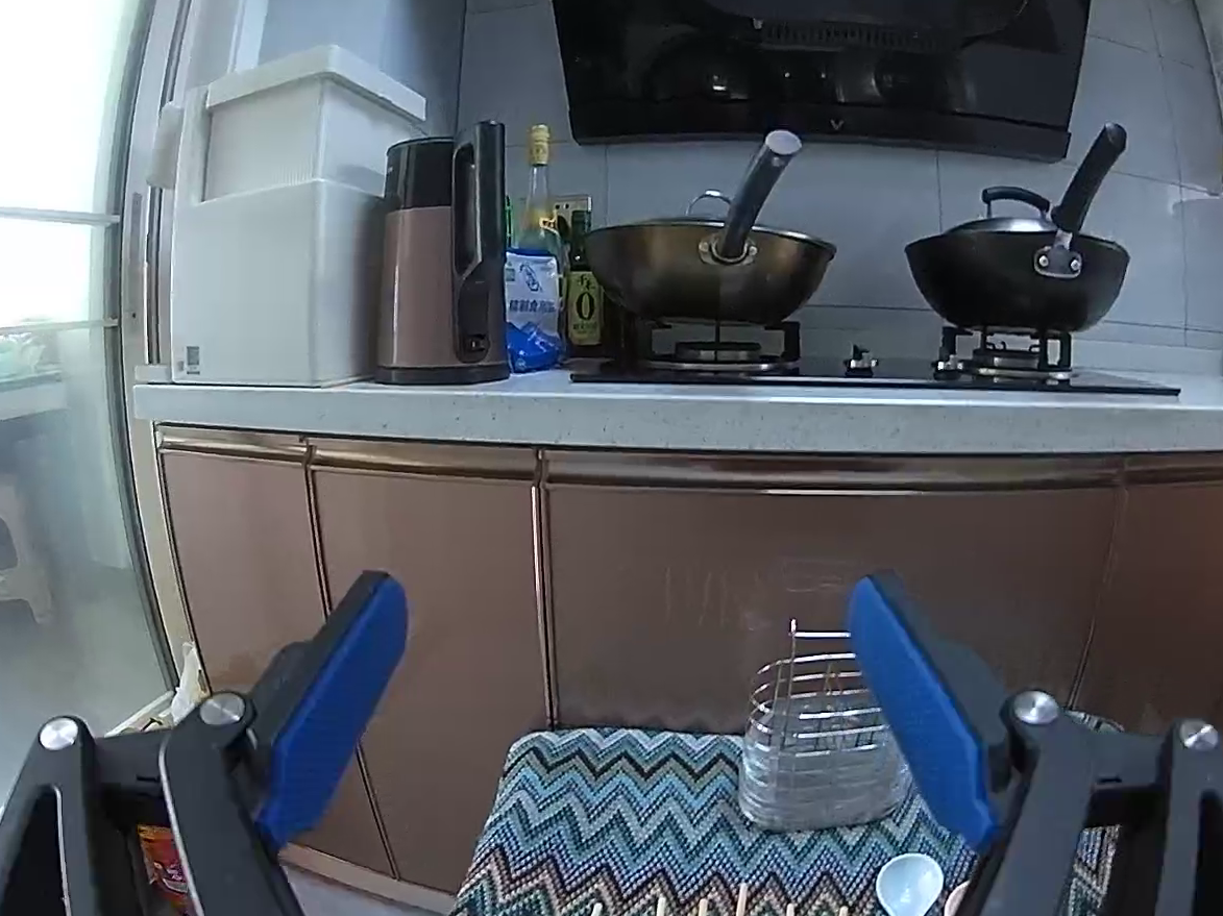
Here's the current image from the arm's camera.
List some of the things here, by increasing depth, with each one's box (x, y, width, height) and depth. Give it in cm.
metal wire utensil holder: [738, 620, 172, 212]; 41.8 cm
white plastic container: [170, 47, 255, 339]; 58.6 cm
black wok: [905, 124, 224, 207]; 59.9 cm
black wok: [585, 131, 250, 194]; 68.4 cm
glass bottle: [516, 124, 48, 142]; 86.7 cm
glass bottle: [564, 209, 40, 147]; 102.4 cm

